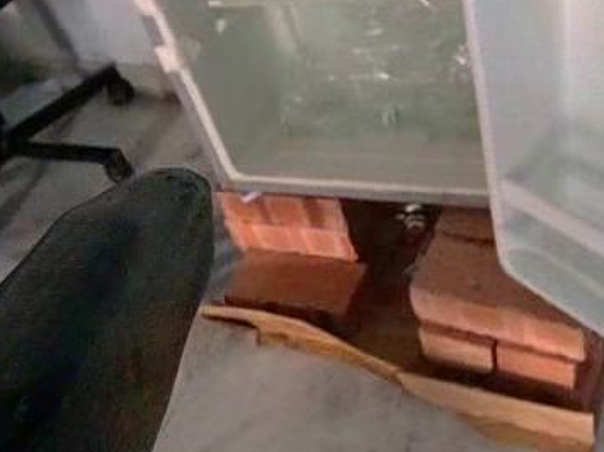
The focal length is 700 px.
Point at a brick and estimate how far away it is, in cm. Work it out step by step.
Pixel: (450, 347)
Edge pixels: (420, 340), (494, 358)
Apparent span = sqrt((494 - 420)^2 + (358 - 340)^2) = 76 px
Physical span: about 9.1 cm
Distance from the camera = focal length * physical span / apparent span = 700 * 9.1 / 76 = 83.8 cm
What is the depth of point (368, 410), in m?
0.89
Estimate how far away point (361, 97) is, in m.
0.90
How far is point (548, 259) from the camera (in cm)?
59.8
